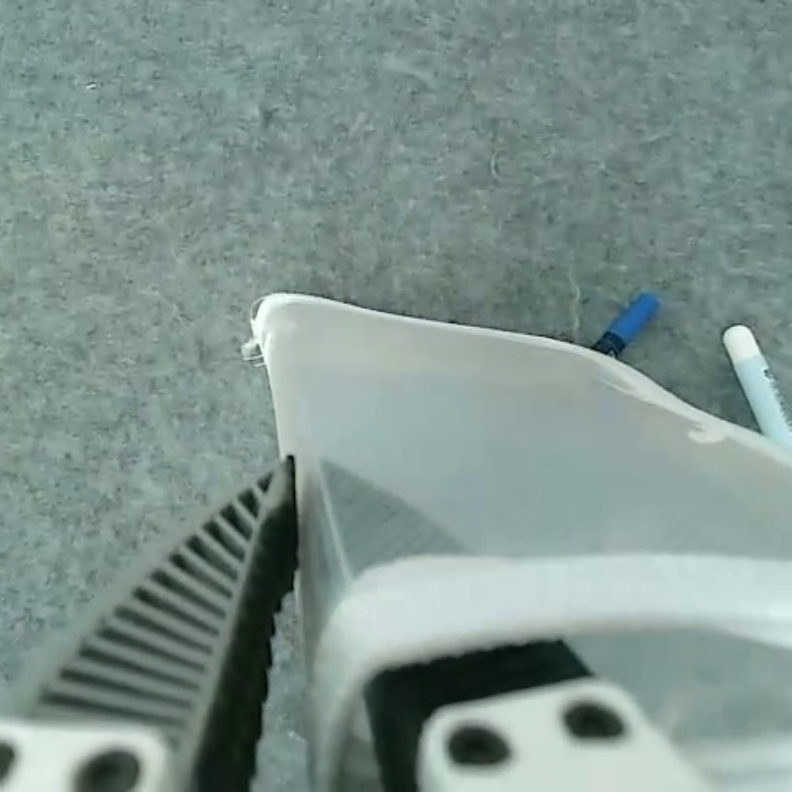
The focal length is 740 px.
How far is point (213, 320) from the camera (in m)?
0.294
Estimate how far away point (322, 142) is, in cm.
31.2
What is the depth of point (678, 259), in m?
0.305
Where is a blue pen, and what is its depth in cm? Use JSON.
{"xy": [632, 320], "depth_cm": 29.5}
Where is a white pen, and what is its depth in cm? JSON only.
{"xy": [758, 380], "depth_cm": 29.2}
